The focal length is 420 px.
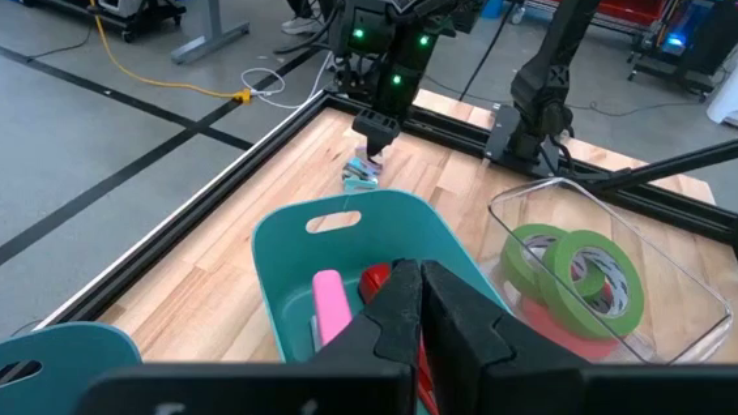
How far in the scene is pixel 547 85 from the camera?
1.985ft

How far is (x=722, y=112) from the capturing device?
307.6cm

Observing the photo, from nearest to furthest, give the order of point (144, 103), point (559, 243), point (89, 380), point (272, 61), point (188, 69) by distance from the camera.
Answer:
point (89, 380)
point (559, 243)
point (144, 103)
point (188, 69)
point (272, 61)

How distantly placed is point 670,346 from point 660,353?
2.3cm

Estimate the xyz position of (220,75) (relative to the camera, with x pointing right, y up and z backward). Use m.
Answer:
(-0.896, 0.800, -2.578)

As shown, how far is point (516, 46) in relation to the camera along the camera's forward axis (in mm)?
3642

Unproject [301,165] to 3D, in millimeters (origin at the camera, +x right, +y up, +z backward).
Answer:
(-104, 66, -657)

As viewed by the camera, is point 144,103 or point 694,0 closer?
point 144,103

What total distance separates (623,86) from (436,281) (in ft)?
12.905

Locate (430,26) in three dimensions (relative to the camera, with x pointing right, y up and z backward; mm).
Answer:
(75, 218, -507)

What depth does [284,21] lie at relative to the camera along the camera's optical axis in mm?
3363

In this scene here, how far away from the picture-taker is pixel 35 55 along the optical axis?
2.429 meters

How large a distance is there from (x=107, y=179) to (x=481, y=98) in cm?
219.6

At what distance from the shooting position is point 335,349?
6.3 centimetres

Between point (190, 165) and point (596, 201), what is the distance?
171.9 cm

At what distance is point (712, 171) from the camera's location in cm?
250.6

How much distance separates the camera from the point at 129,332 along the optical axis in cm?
42.5

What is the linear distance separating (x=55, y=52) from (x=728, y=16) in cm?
464.5

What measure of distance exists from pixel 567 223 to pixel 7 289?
1.625m

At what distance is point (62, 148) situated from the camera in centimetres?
188.6

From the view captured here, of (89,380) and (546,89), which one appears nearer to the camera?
(89,380)

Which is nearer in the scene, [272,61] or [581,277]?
[581,277]

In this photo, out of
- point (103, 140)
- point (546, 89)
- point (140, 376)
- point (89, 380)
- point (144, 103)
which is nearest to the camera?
point (140, 376)
